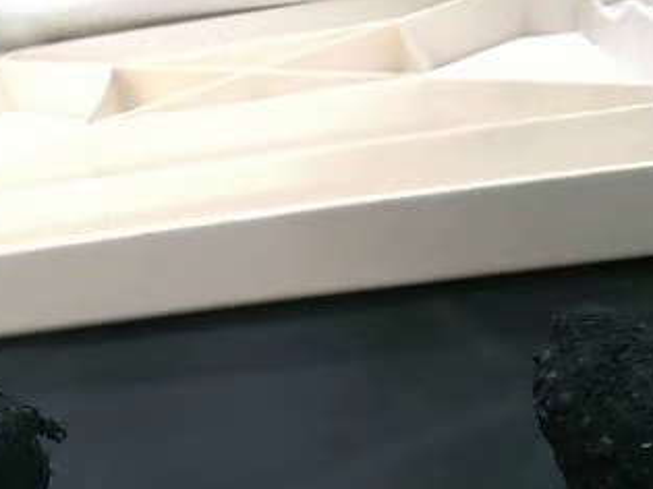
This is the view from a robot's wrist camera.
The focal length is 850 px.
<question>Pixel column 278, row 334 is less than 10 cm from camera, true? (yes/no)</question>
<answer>no</answer>
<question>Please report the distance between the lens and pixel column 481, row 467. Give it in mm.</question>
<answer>around 196 mm</answer>
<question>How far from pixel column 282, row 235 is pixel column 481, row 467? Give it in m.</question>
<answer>around 0.095 m</answer>
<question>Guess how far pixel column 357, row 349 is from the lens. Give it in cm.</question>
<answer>around 23.9 cm</answer>
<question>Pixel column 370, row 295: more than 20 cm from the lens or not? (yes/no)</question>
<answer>yes</answer>
